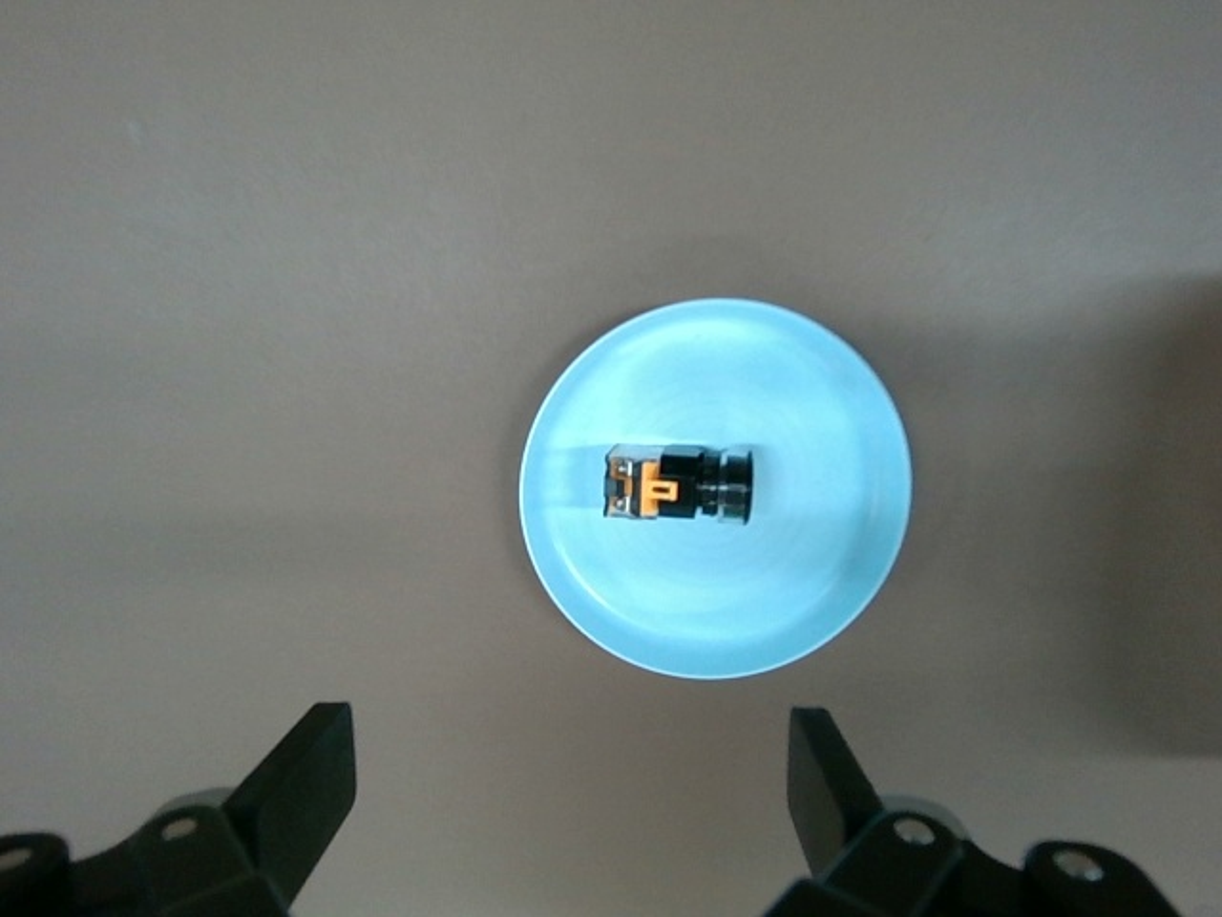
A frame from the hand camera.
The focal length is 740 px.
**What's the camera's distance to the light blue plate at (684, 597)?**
38 centimetres

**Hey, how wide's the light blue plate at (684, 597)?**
19 centimetres

